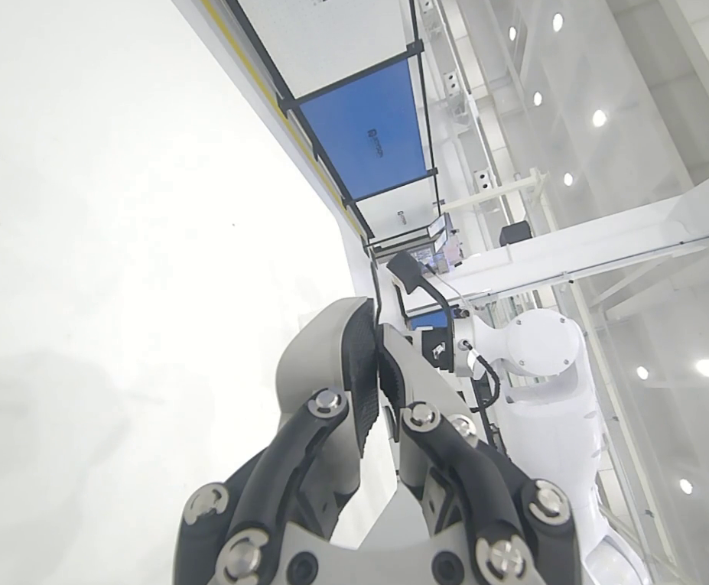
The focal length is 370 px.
### Need depth of the surface at (486,279) from the camera.
(1) 4.3 m (2) 2.5 m (3) 1.4 m (4) 7.6 m
1

### Seen from the camera, which is farther off, the surface at (69,570) or the surface at (345,43)?
(1) the surface at (345,43) (2) the surface at (69,570)
1

### I wonder if the surface at (293,27) is further away from the camera than the surface at (52,34).
(1) No (2) Yes
2

### Depth of the surface at (191,426) from the viewer? A rough figure will do.
0.2 m

### Depth reading at the surface at (385,199)?
(1) 2.4 m (2) 3.5 m
2

